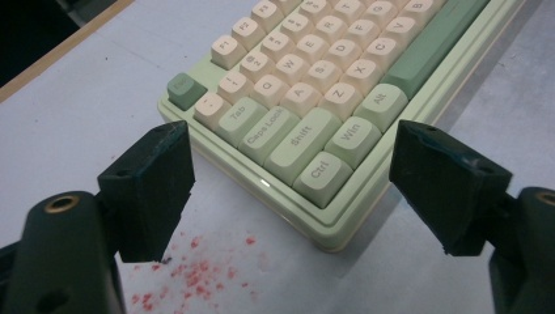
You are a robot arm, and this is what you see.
In image pixels, stepping by dx = x of the green space bar @ (407, 75) minus x of the Ctrl key @ (318, 183) moves you which way, right or left?
Answer:
Right
From the camera's view, which side of the Ctrl key @ (318, 183) faces away from the green space bar @ (407, 75), right or left, so a sideways reach there won't hit the green space bar @ (407, 75)?
Answer:
Left
With y pointing up, when moving the mouse from the green space bar @ (407, 75) to the Ctrl key @ (318, 183), is the vertical offset negative or positive?
Answer:
Negative
